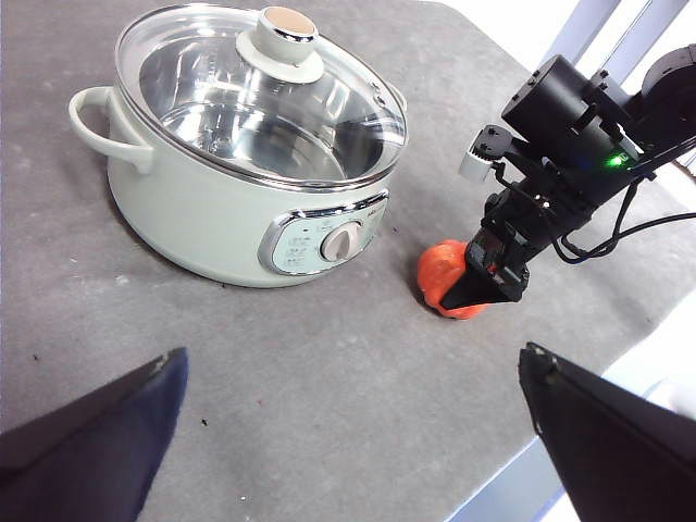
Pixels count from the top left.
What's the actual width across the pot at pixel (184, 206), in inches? 9.6 inches or so.
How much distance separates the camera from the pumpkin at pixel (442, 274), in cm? Estimated at 48.0 centimeters.
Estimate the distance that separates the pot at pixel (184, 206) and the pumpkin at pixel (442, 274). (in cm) Somewhere around 24.6 centimeters.
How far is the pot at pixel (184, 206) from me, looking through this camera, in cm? Estimated at 36.4 centimeters.
